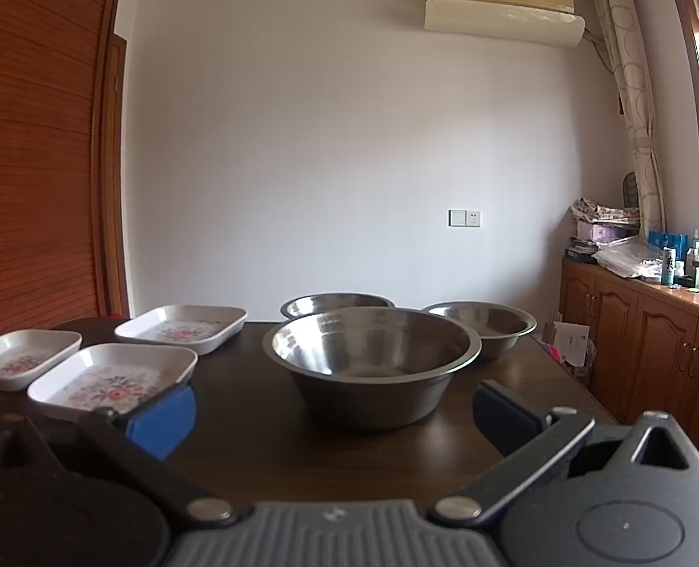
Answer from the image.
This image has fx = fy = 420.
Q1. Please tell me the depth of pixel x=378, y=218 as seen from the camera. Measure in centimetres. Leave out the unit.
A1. 212.5

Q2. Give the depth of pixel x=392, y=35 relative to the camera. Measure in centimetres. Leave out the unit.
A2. 193.4

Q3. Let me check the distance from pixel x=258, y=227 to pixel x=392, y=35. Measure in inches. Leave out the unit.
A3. 49.5

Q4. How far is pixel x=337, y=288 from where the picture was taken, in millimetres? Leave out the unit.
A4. 2209

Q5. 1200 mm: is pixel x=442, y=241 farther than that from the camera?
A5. Yes

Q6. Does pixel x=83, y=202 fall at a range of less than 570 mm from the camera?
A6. No

